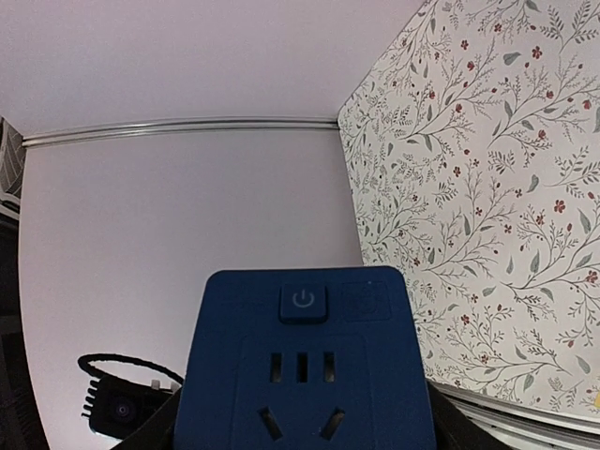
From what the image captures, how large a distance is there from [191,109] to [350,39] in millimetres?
435

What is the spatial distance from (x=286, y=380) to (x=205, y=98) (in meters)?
0.78

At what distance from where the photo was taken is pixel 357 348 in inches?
2.81

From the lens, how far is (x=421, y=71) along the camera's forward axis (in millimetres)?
529

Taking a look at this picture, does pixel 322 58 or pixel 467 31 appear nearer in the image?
pixel 467 31

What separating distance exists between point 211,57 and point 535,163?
610mm

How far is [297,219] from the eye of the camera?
858 mm

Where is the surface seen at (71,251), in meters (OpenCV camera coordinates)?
(-0.594, 0.074, 0.679)

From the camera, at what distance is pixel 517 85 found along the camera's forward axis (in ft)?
1.12

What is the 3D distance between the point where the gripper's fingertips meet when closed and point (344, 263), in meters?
0.78

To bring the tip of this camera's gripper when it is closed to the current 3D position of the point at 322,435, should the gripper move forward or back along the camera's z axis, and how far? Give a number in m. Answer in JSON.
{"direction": "back", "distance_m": 0.037}

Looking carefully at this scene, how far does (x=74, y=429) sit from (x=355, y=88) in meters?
1.18

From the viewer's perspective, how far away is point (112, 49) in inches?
18.93

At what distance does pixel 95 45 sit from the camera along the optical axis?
0.46 m

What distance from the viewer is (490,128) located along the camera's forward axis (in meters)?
0.40

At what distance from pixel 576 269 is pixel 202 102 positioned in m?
0.82

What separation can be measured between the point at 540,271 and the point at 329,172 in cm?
65.6

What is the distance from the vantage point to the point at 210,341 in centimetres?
7.3

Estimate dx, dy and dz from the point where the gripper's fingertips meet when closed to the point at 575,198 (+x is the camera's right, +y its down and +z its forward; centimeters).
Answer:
(32.3, -8.2, 18.9)

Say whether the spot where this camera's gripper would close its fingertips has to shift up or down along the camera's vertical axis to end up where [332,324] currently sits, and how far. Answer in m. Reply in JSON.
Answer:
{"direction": "up", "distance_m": 0.028}

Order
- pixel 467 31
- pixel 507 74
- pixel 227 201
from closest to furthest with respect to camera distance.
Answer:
1. pixel 507 74
2. pixel 467 31
3. pixel 227 201

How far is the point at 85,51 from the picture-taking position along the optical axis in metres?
0.46

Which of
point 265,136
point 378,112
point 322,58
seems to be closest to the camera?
point 322,58

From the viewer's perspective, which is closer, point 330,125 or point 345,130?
point 345,130

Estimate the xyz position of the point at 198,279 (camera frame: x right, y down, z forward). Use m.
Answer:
(-0.256, 0.140, 0.759)

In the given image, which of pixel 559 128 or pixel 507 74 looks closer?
pixel 559 128

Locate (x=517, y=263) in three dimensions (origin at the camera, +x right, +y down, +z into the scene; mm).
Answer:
(302, 57, 375)
